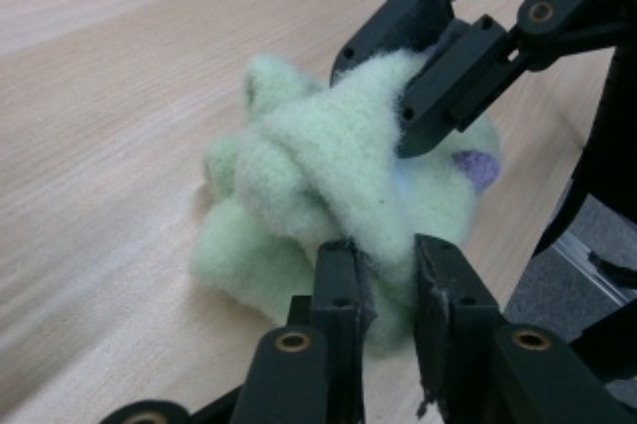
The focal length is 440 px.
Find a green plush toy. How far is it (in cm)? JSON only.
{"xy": [312, 183], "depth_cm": 8.8}
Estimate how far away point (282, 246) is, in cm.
11.2
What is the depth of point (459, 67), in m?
0.10
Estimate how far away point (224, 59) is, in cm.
17.8
